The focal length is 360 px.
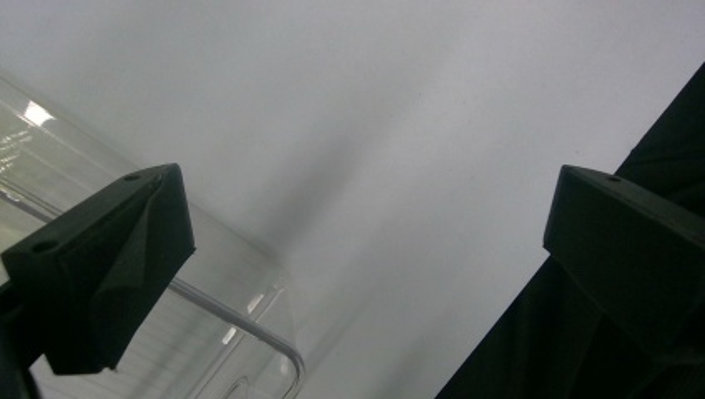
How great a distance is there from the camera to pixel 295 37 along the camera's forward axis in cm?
15.6

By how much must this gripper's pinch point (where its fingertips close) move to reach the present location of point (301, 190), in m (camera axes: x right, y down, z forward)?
(-0.028, 0.000, 0.060)

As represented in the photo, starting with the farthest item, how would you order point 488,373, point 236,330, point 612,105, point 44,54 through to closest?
point 488,373 → point 612,105 → point 236,330 → point 44,54

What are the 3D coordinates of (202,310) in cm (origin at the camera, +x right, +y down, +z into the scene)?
(-7.0, 5.1, 16.7)

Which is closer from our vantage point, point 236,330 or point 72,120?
point 72,120

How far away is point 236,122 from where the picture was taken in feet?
0.514

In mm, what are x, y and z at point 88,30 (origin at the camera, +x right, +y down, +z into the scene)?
(-102, -65, 138)

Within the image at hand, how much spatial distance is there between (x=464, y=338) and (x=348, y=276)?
0.079 m

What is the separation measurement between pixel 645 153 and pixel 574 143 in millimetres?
120

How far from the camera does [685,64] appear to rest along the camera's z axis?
203 millimetres

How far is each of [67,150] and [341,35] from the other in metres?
0.123

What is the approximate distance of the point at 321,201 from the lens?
171 mm

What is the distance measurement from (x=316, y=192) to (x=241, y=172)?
3.5 centimetres

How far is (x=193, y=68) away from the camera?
0.489 feet

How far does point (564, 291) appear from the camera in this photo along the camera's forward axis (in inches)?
9.77

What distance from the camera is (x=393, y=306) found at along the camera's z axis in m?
0.189

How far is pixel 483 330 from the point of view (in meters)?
0.204

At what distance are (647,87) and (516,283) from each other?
0.132 meters

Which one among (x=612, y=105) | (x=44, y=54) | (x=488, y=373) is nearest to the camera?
(x=44, y=54)

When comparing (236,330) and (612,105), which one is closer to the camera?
(236,330)

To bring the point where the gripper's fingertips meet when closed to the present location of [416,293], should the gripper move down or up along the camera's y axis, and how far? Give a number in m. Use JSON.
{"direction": "down", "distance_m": 0.054}

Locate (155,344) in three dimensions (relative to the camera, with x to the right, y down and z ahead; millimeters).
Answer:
(-91, 67, 165)

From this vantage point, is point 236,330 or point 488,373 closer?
point 236,330

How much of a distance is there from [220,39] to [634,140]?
0.738 ft

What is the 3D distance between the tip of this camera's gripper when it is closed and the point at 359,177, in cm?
6.6

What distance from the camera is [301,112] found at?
0.162 metres

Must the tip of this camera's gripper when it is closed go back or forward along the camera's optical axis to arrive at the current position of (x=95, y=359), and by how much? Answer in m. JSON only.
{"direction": "back", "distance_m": 0.048}
